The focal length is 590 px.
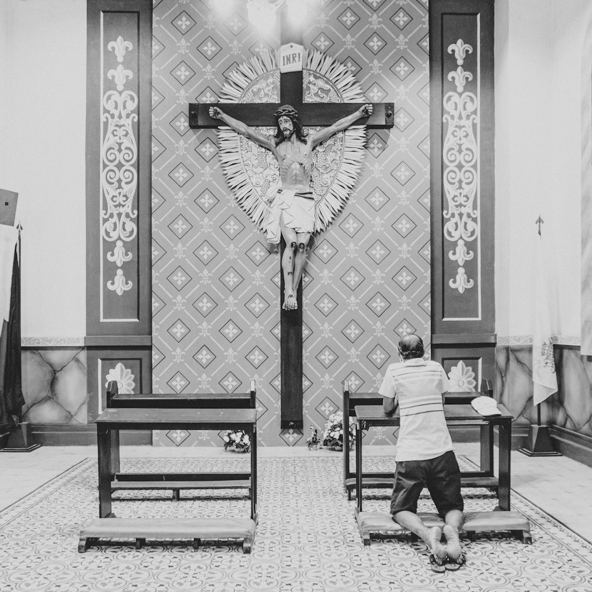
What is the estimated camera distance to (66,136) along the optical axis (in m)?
5.69

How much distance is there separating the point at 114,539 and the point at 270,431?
2.47 meters

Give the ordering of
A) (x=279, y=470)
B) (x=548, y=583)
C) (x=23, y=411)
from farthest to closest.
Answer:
(x=23, y=411) → (x=279, y=470) → (x=548, y=583)

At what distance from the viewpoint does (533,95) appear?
18.3ft

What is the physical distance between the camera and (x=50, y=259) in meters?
5.68

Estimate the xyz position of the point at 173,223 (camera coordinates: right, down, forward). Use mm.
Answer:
(-1169, -694, 5605)

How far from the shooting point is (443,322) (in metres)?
5.69

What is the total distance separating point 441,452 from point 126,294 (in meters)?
3.63

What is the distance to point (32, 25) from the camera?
5.70 m

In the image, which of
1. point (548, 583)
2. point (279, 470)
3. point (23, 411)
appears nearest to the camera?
point (548, 583)

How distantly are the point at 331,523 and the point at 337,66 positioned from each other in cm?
419

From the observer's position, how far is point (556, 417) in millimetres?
5398

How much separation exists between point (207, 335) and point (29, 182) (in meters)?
2.28

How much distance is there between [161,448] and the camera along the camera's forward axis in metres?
5.49

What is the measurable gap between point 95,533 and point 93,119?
13.4 ft

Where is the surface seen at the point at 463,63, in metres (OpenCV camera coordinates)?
(1.65, -2.28, 5.75)

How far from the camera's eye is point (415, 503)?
3154 millimetres

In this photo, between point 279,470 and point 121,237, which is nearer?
point 279,470

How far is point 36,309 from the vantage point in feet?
18.6

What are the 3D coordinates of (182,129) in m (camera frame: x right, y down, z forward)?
(-1.10, -1.60, 5.65)

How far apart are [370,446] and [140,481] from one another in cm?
244

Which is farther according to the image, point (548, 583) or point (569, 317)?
point (569, 317)
